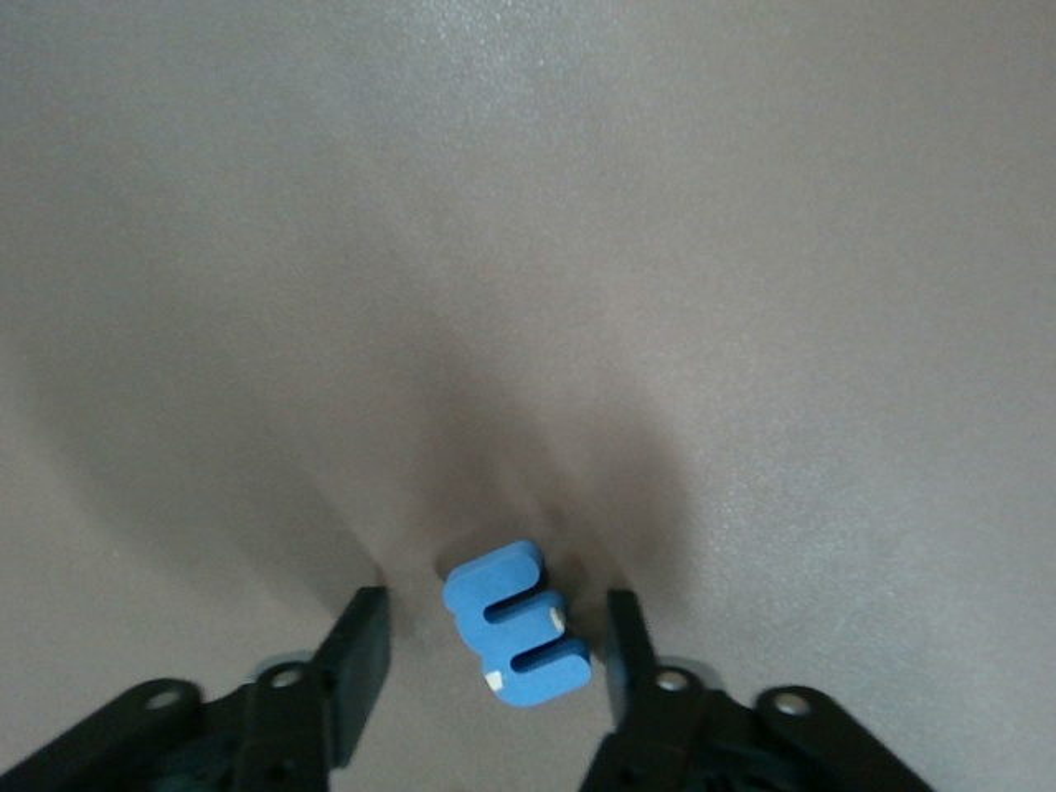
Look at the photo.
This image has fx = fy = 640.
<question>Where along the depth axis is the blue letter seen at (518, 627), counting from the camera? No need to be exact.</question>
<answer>0.15 meters</answer>
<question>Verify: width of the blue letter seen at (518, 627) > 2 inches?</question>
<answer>no</answer>
